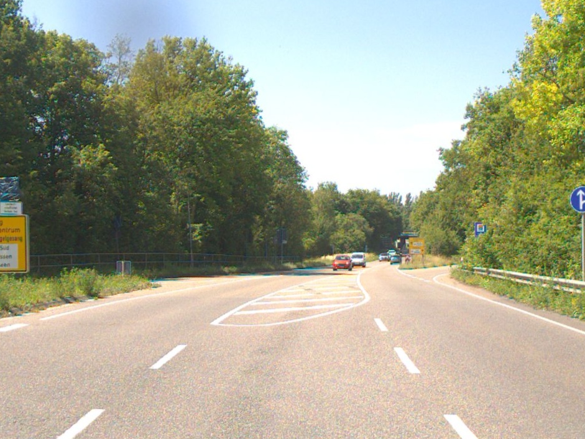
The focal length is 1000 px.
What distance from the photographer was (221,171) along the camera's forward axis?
74.2m

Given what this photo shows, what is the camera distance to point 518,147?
45.9m

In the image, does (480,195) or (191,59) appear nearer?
(480,195)

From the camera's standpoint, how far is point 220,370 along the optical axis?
12.0 meters

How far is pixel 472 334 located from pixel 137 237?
150ft

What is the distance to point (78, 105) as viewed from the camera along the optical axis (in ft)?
190

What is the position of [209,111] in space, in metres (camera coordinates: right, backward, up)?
(-5.43, -66.58, 6.78)

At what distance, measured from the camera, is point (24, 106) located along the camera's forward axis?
5117cm

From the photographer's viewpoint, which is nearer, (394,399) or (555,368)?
(394,399)

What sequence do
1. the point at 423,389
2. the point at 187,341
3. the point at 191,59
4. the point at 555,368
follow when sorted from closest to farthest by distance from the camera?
1. the point at 423,389
2. the point at 555,368
3. the point at 187,341
4. the point at 191,59

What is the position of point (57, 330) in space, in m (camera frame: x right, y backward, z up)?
(-4.05, -17.36, -1.82)

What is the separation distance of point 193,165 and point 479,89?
22.2 meters

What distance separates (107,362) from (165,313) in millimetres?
9279

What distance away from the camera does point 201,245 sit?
7260 centimetres

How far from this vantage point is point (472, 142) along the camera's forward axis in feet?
188

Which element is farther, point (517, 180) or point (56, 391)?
point (517, 180)

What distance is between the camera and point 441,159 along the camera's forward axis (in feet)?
213

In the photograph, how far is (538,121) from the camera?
125ft

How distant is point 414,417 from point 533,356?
5.46 metres

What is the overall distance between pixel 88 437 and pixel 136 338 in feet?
26.9

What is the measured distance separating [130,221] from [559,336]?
44.9 metres

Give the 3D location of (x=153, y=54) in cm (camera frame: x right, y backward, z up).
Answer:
(-977, -7094, 1101)

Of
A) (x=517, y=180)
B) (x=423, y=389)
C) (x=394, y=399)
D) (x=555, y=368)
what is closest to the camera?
(x=394, y=399)
